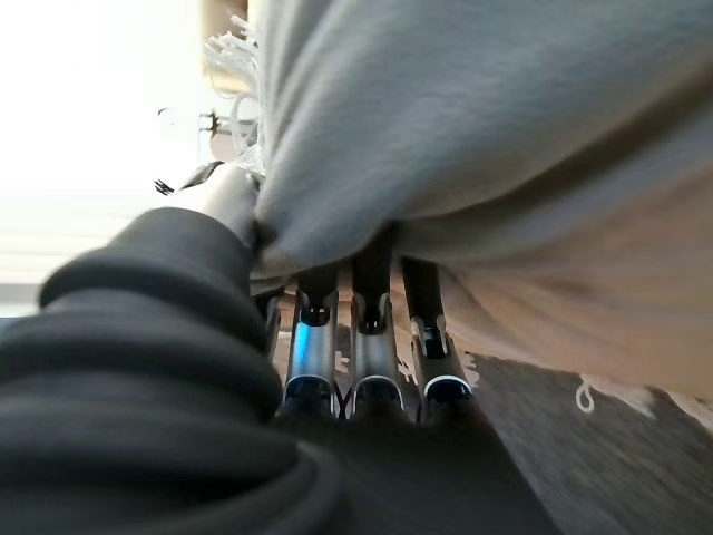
What's the camera's distance to the point at (352, 47)? I need it in m. Roughly is fine. Tell me briefly.
0.07 meters from the camera.
What is the true 3D distance from the point at (569, 66) to the point at (399, 178)? I need it in m. Roughly is fine. Tell me briefly.
roughly 0.03 meters
depth from camera for the point at (569, 66)
I need it in m. Roughly is fine. Tell me briefly.
0.06 meters from the camera.
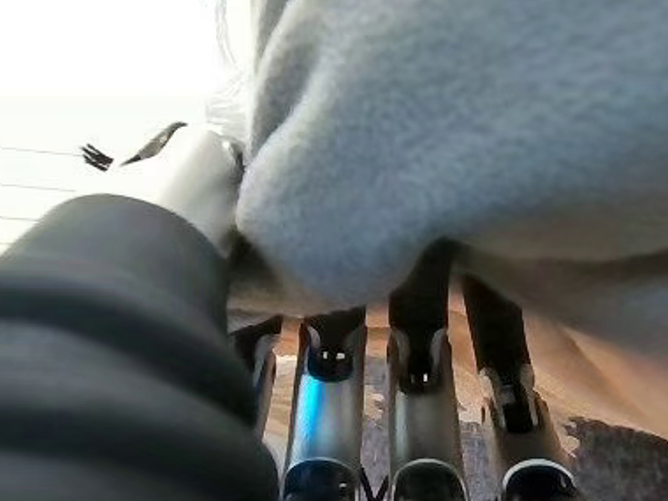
What's the camera's distance to the point at (412, 11)? I need it in m. Roughly is fine. Tell me briefly.
0.07 meters from the camera.
What is the true 3D distance from the point at (406, 220) to the point at (551, 194)? I need it in m. Roughly is fine. Tell me briefly.
roughly 0.02 meters
depth from camera for the point at (329, 345)
I need it in m. Roughly is fine. Tell me briefly.
0.11 meters from the camera.
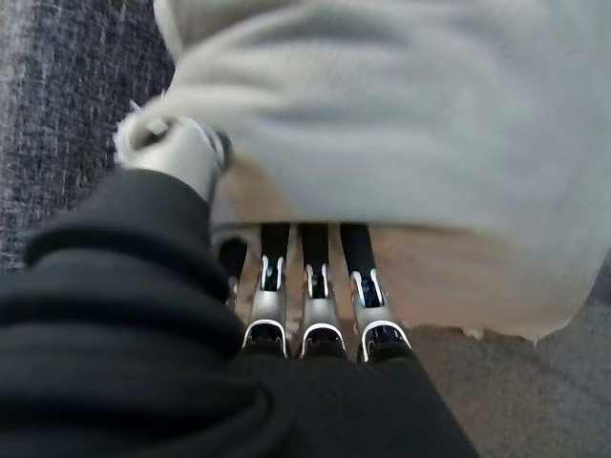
What's the camera's distance to the point at (368, 145)? I need it in m. Roughly is fine. Tell me briefly.
0.14 meters from the camera.
What is the true 3D distance from the point at (368, 145) to the point at (305, 72)? I need it in m. Roughly is fine. Tell me briefly.
roughly 0.04 meters
depth from camera for the point at (523, 15)
I need it in m. Roughly is fine. Tell me briefly.
0.14 meters from the camera.
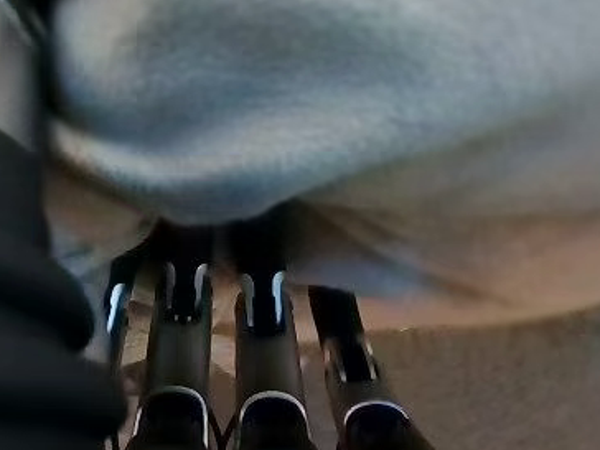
What's the camera's distance to the point at (188, 277)? I need it in m. Roughly is fine. Tell me briefly.
0.12 meters from the camera.
What is the true 3D distance from the point at (327, 38) to the point at (60, 131)? I need it in m. Roughly is fine. Tell me briefly.
roughly 0.05 meters
depth from camera for the point at (60, 131)
I need it in m. Roughly is fine. Tell me briefly.
0.09 meters from the camera.
